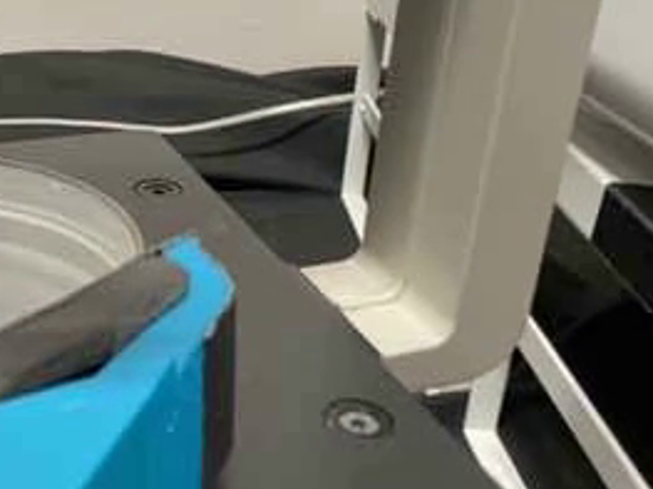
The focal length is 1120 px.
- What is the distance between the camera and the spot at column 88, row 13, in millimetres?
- Maybe 803 mm.
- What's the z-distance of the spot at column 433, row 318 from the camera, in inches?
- Close to 9.5 in.
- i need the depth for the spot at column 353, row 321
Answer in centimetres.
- I'd estimate 24.3 cm.
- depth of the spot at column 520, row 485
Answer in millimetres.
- I'd say 459 mm.
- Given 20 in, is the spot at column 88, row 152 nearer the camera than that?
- yes
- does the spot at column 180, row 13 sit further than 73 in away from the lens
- no
